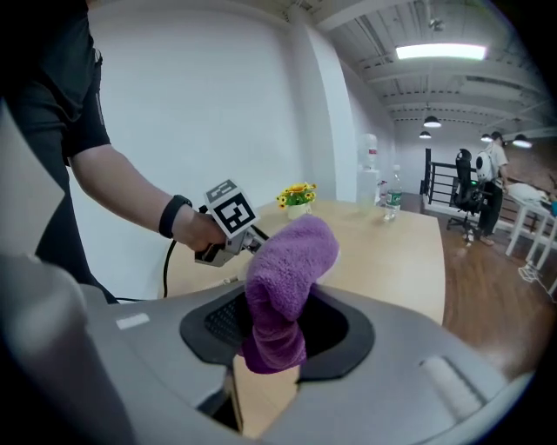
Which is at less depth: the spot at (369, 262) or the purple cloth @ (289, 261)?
The purple cloth @ (289, 261).
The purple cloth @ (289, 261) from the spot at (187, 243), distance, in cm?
21.2 centimeters.
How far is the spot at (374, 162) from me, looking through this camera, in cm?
139.8 centimeters.
